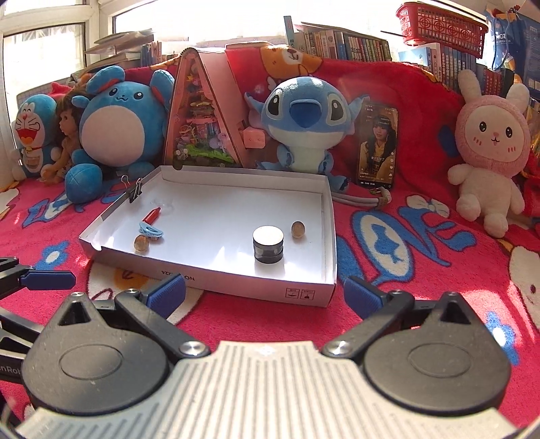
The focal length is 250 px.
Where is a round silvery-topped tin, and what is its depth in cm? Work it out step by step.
Position in the image: (267, 236)
Endpoints: (268, 225), (268, 263)
Span in the image = 263 - 225 = 38 px
Physical span ~ 4.2 cm
Distance from the camera = focal length * physical span / span in the image = 250 * 4.2 / 38 = 27.6 cm
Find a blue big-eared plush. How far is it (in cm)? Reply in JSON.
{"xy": [122, 128], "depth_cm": 39.3}
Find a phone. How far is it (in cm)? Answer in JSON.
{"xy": [375, 124], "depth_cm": 41.6}
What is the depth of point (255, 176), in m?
0.41
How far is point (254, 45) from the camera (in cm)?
43.1
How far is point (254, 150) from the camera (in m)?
0.44
